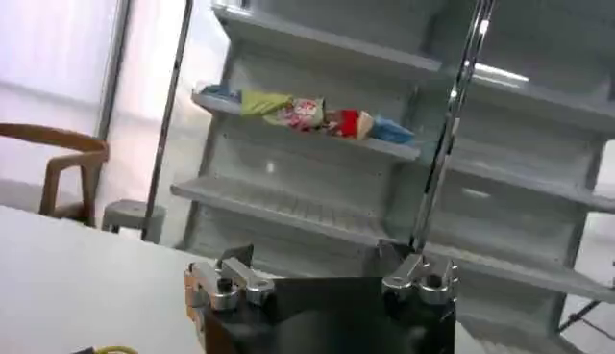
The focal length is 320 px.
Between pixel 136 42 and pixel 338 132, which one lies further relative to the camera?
pixel 136 42

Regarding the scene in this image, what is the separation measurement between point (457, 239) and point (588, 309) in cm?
80.0

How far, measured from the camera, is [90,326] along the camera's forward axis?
313 mm

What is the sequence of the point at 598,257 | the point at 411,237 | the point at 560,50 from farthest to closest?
the point at 598,257 > the point at 560,50 > the point at 411,237

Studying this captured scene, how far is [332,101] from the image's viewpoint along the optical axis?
1559 millimetres

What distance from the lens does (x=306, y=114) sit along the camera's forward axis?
1162mm

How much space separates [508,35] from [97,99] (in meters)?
2.117

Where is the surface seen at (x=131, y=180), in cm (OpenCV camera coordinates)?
(-105.6, -1.5, 185.2)

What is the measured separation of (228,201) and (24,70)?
1.643m

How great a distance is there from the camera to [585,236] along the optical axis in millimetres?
1532

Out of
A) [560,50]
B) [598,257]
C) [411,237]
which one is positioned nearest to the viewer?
[411,237]

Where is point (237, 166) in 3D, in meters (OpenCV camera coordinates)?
(-0.366, -0.080, 1.582)

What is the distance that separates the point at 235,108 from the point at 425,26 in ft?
3.200

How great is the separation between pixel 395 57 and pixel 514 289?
113.5cm

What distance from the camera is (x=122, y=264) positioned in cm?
44.6

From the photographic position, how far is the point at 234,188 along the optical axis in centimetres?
142.3

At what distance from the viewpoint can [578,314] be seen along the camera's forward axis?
156.3cm

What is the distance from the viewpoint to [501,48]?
4.194 feet

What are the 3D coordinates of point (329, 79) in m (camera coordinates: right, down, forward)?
(0.086, -0.502, 1.545)

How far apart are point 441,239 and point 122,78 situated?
1878mm

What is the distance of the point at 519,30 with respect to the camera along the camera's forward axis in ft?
4.197

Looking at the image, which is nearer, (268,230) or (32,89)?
(268,230)

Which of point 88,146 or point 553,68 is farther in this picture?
point 88,146
